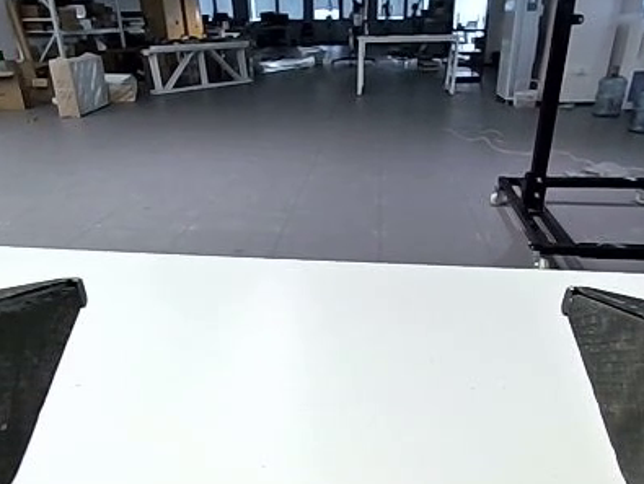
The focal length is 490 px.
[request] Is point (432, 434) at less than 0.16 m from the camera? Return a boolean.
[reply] false
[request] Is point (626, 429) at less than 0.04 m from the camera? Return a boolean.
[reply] false
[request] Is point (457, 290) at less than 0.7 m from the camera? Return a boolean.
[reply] true
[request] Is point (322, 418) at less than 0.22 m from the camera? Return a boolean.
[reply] false
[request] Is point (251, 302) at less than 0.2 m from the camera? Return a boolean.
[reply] false
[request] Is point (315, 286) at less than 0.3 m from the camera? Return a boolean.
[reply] false
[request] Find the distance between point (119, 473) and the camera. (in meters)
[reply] 0.264 m
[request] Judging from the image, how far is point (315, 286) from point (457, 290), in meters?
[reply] 0.125 m
